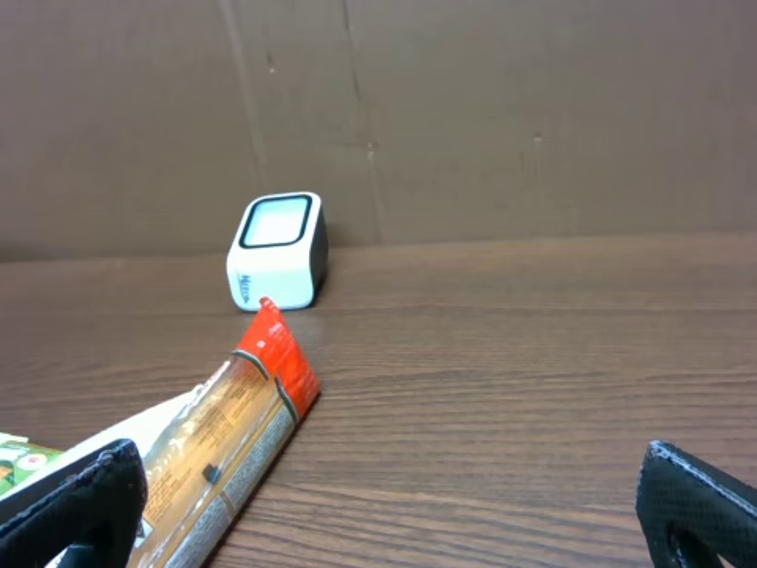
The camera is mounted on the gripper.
Could you estimate how far the long packet near <220, 444> is from the fingertips of the gripper? In inches, please. Number only.

9.4

Could you estimate how far the green packet near <19, 458> is from the fingertips of the gripper? In inches, please. Number only.

13.0

